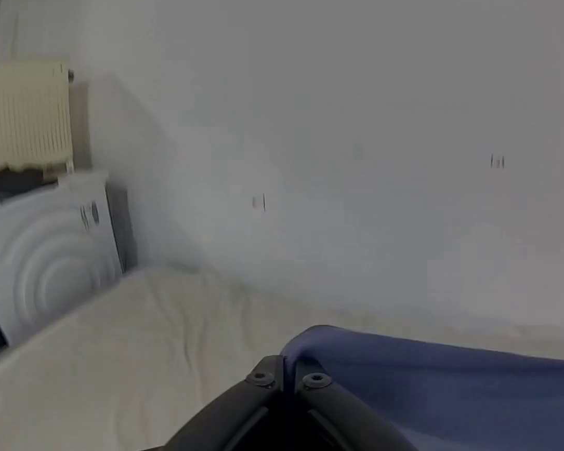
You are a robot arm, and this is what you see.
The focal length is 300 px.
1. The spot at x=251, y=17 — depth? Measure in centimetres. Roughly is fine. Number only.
70
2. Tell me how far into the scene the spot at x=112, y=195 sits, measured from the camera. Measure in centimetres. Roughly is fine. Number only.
116
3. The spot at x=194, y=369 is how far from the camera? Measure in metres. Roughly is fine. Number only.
0.55
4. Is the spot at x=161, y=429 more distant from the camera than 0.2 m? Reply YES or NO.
YES
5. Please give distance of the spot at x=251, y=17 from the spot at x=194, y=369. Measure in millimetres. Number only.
896
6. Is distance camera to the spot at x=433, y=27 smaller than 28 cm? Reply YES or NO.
NO
